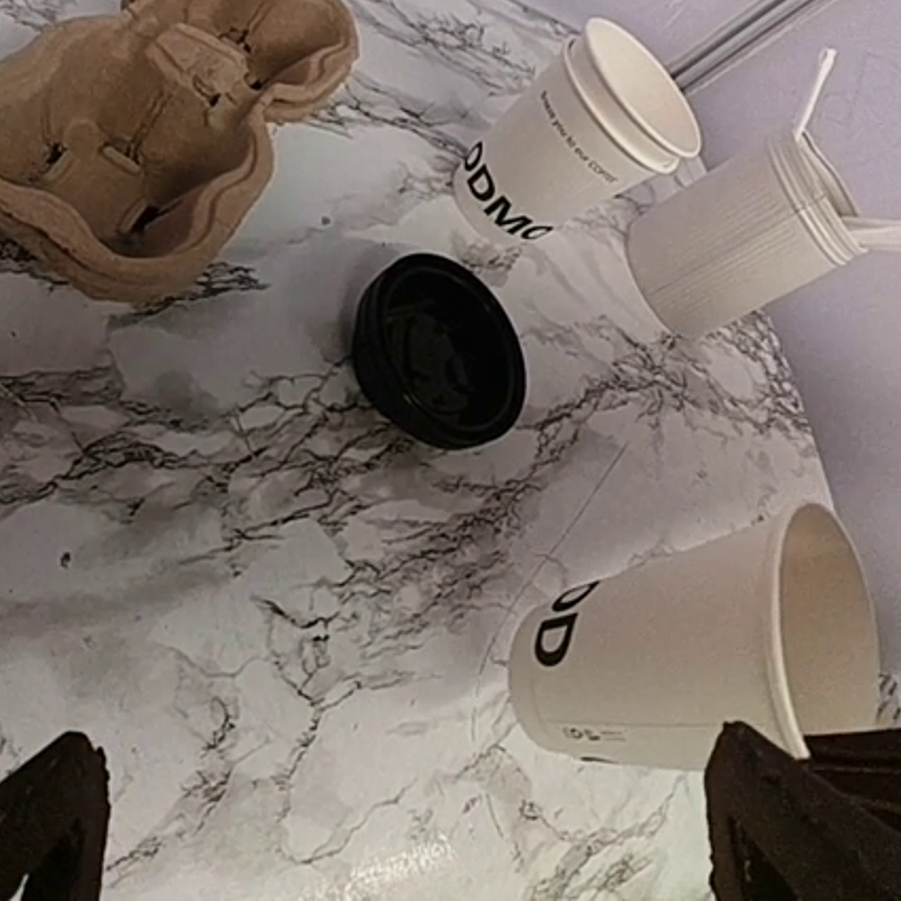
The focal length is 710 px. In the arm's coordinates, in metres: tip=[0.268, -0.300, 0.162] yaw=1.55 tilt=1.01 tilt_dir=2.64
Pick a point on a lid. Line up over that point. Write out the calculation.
Lid: at (438, 362)
Where the gripper would land: (130, 730)
Gap right in the picture ≈ 0.127 m
Gap up in the picture ≈ 0.167 m
Picture right, in the arm's axes = (cos(yaw), sin(yaw)) = (cos(1.55), sin(1.55)) = (0.021, 1.000)
Picture up, in the arm's axes = (-sin(yaw), cos(yaw)) = (-1.000, 0.021)
Move = gap right × picture right + gap up × picture up = 0.127 × (0.021, 1.000) + 0.167 × (-1.000, 0.021) = (-0.164, 0.131) m
Target = tip + move = (0.268, -0.300) + (-0.164, 0.131) = (0.104, -0.169) m
Length of the move = √((-0.164)² + 0.131²) = 0.210 m
Lined up before the move (within 0.02 m)? 0.210 ≥ 0.02, so no
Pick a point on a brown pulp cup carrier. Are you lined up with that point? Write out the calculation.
Brown pulp cup carrier: at (115, 144)
Where the gripper would land: (130, 730)
Gap right in the picture ≈ -0.042 m
Gap up in the picture ≈ 0.216 m
Picture right, in the arm's axes = (cos(yaw), sin(yaw)) = (cos(1.55), sin(1.55)) = (0.021, 1.000)
Picture up, in the arm's axes = (-sin(yaw), cos(yaw)) = (-1.000, 0.021)
Move = gap right × picture right + gap up × picture up = -0.042 × (0.021, 1.000) + 0.216 × (-1.000, 0.021) = (-0.217, -0.037) m
Target = tip + move = (0.268, -0.300) + (-0.217, -0.037) = (0.051, -0.337) m
Length of the move = √((-0.217)² + (-0.037)²) = 0.220 m
Lined up (within 0.02 m)? 0.220 ≥ 0.02, so no
